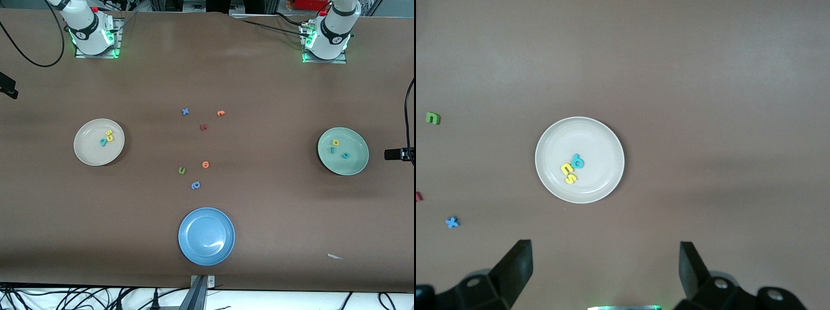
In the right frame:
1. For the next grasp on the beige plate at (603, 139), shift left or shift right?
left
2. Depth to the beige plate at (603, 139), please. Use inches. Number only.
22.1
